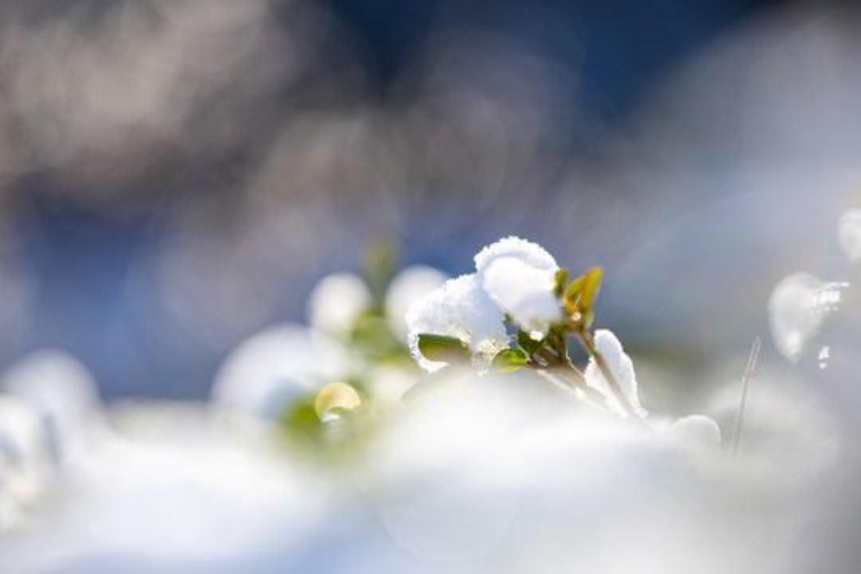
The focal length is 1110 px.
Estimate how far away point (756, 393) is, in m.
0.292
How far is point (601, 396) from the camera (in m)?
0.278
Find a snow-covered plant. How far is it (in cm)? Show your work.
Location: (531, 324)
Endpoints: (432, 292), (630, 362)
Span in the image = √((630 − 432)² + (362 − 292)²) = 210 px
Actual span ≈ 5.3 cm
Depth = focal length × actual span / span in the image = 1110 × 5.3 / 210 = 28.0 cm
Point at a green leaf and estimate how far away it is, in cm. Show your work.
Location: (442, 348)
Endpoints: (420, 343), (467, 354)
Span in the image = √((467 − 420)² + (354 − 343)²) = 48 px
Actual span ≈ 1.2 cm
Depth = focal length × actual span / span in the image = 1110 × 1.2 / 48 = 27.8 cm
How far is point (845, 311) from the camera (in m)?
0.264
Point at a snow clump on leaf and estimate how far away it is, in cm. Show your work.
Location: (458, 321)
Endpoints: (407, 313), (504, 329)
Span in the image = √((504 − 407)² + (329 − 313)²) = 98 px
Actual span ≈ 2.5 cm
Depth = focal length × actual span / span in the image = 1110 × 2.5 / 98 = 28.3 cm
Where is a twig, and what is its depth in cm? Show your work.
Location: (745, 396)
Endpoints: (732, 455), (758, 337)
Span in the image = √((758 − 732)² + (455 − 337)²) = 121 px
Actual span ≈ 2.9 cm
Depth = focal length × actual span / span in the image = 1110 × 2.9 / 121 = 26.6 cm
